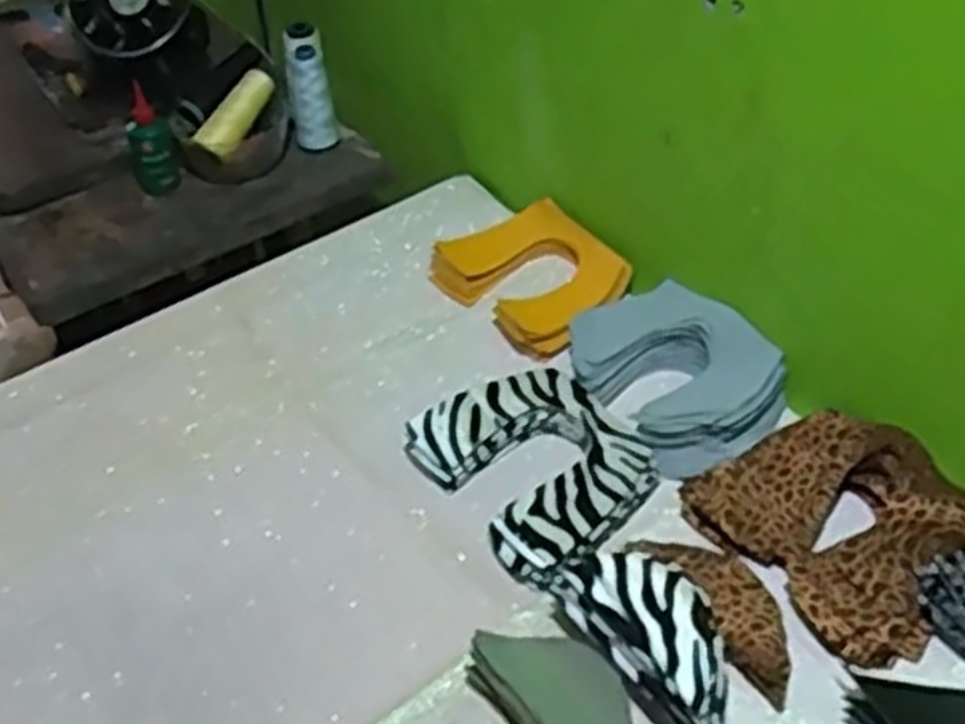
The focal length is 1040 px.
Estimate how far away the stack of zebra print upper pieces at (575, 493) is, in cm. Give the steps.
Edges: (464, 389), (600, 548)
Physical size ≈ 14.8 cm
Size in pixels = √((600 − 464)² + (548 − 389)²) = 209 px
Distance = focal length × physical size / size in pixels = 1040 × 14.8 / 209 = 73.6 cm
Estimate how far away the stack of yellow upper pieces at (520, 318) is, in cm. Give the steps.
Edges: (435, 242), (565, 346)
Physical size ≈ 14.5 cm
Size in pixels = √((565 − 435)² + (346 − 242)²) = 166 px
Distance = focal length × physical size / size in pixels = 1040 × 14.5 / 166 = 90.8 cm
